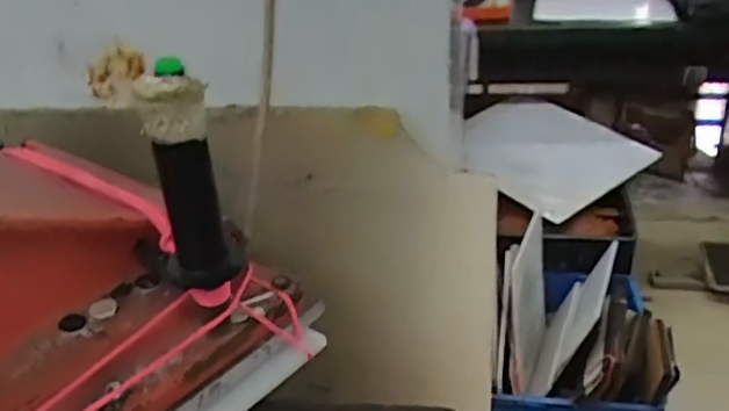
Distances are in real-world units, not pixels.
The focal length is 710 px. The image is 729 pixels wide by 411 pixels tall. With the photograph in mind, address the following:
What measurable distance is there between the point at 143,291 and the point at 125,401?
0.300 ft

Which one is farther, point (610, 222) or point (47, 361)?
point (610, 222)

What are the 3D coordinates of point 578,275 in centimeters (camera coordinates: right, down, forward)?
(69.4, 22.7, 229.1)

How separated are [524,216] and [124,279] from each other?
1.962 meters

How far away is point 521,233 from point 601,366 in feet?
2.131

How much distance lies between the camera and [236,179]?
0.707m

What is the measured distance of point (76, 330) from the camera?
0.461 m

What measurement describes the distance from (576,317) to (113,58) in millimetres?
1948

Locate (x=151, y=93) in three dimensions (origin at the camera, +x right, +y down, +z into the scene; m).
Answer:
(-0.113, -0.060, 0.376)

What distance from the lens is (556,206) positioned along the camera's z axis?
8.125ft

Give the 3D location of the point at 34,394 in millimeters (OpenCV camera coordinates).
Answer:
(-194, 111, 415)

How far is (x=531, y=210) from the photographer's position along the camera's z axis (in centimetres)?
239.2

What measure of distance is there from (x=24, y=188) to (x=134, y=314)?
0.123 metres

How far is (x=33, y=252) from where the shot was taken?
0.434 metres

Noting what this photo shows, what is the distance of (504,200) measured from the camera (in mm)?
2278

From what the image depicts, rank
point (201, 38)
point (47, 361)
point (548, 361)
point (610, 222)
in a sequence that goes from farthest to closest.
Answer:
1. point (610, 222)
2. point (548, 361)
3. point (201, 38)
4. point (47, 361)

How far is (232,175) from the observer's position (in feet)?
2.312

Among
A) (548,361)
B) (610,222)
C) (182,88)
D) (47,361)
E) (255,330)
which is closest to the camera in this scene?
(182,88)

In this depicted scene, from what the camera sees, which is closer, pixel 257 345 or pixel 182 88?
pixel 182 88

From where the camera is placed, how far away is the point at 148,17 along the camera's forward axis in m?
0.873

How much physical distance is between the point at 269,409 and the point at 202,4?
453 mm

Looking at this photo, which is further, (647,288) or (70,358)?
(647,288)

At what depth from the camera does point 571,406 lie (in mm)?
1692
